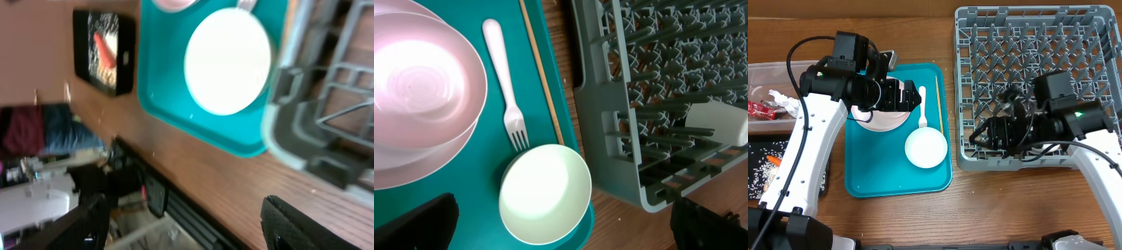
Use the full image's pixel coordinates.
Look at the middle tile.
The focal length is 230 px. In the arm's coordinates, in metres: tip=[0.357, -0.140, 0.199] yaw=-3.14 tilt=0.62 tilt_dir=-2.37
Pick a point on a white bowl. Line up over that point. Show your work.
White bowl: pixel (545, 193)
Where the gripper would land: (488, 145)
Offset right in the image ≈ 0.074 m
Offset up in the image ≈ -0.068 m
Image right, in the arm's axes = (cos(yaw), sin(yaw)) = (cos(-3.14), sin(-3.14)) = (-1.000, -0.002)
Image up, in the arm's axes = (-sin(yaw), cos(yaw)) = (0.002, -1.000)
Move = offset right · image right + offset up · image up = 0.074 · (-1.000, -0.002) + (-0.068) · (0.002, -1.000) = (-0.074, 0.068) m
New position = tip + move = (0.357, -0.140) + (-0.074, 0.068) = (0.283, -0.072) m
Distance to move = √((-0.074)² + 0.068²) = 0.100 m
Lined up before the move (within 0.02 m)? 0.100 ≥ 0.02, so no
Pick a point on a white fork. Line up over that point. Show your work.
White fork: pixel (503, 77)
Where the gripper would land: (488, 145)
Offset right in the image ≈ 0.015 m
Offset up in the image ≈ 0.084 m
Image right, in the arm's axes = (cos(yaw), sin(yaw)) = (cos(-3.14), sin(-3.14)) = (-1.000, -0.002)
Image up, in the arm's axes = (-sin(yaw), cos(yaw)) = (0.002, -1.000)
Move = offset right · image right + offset up · image up = 0.015 · (-1.000, -0.002) + 0.084 · (0.002, -1.000) = (-0.015, -0.084) m
New position = tip + move = (0.357, -0.140) + (-0.015, -0.084) = (0.342, -0.224) m
Distance to move = √((-0.015)² + (-0.084)²) = 0.085 m
Lined up before the move (within 0.02 m)? 0.085 ≥ 0.02, so no
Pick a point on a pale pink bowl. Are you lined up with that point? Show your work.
Pale pink bowl: pixel (408, 77)
Where the gripper would land: (488, 145)
Offset right in the image ≈ -0.082 m
Offset up in the image ≈ 0.077 m
Image right, in the arm's axes = (cos(yaw), sin(yaw)) = (cos(-3.14), sin(-3.14)) = (-1.000, -0.002)
Image up, in the arm's axes = (-sin(yaw), cos(yaw)) = (0.002, -1.000)
Move = offset right · image right + offset up · image up = -0.082 · (-1.000, -0.002) + 0.077 · (0.002, -1.000) = (0.082, -0.077) m
New position = tip + move = (0.357, -0.140) + (0.082, -0.077) = (0.439, -0.217) m
Distance to move = √(0.082² + (-0.077)²) = 0.112 m
Lined up (within 0.02 m)? 0.112 ≥ 0.02, so no
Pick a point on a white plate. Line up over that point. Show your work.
White plate: pixel (385, 170)
Where the gripper would land: (488, 145)
Offset right in the image ≈ -0.103 m
Offset up in the image ≈ -0.020 m
Image right, in the arm's axes = (cos(yaw), sin(yaw)) = (cos(-3.14), sin(-3.14)) = (-1.000, -0.002)
Image up, in the arm's axes = (-sin(yaw), cos(yaw)) = (0.002, -1.000)
Move = offset right · image right + offset up · image up = -0.103 · (-1.000, -0.002) + (-0.020) · (0.002, -1.000) = (0.103, 0.020) m
New position = tip + move = (0.357, -0.140) + (0.103, 0.020) = (0.460, -0.120) m
Distance to move = √(0.103² + 0.020²) = 0.105 m
Lined up before the move (within 0.02 m)? 0.105 ≥ 0.02, so no
